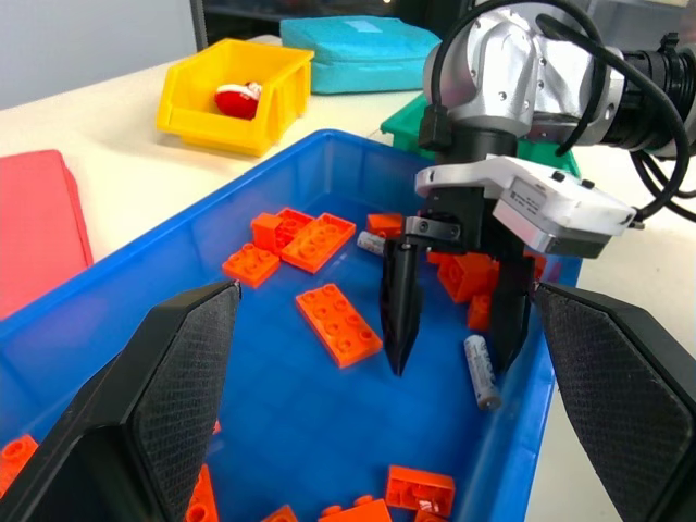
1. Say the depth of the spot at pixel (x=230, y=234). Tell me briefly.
Relative to the camera, the spot at pixel (x=230, y=234) sits at a depth of 30.8 cm.
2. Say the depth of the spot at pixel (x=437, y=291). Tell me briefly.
Relative to the camera, the spot at pixel (x=437, y=291) sits at a depth of 31.2 cm.
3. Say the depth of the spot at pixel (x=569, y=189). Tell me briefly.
Relative to the camera, the spot at pixel (x=569, y=189) sits at a depth of 17.3 cm.
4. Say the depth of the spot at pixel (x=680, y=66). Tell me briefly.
Relative to the camera, the spot at pixel (x=680, y=66) sits at a depth of 25.2 cm.
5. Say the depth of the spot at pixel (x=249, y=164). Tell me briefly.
Relative to the camera, the spot at pixel (x=249, y=164) sits at a depth of 46.0 cm.
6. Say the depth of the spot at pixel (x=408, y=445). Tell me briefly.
Relative to the camera, the spot at pixel (x=408, y=445) sits at a depth of 22.4 cm.
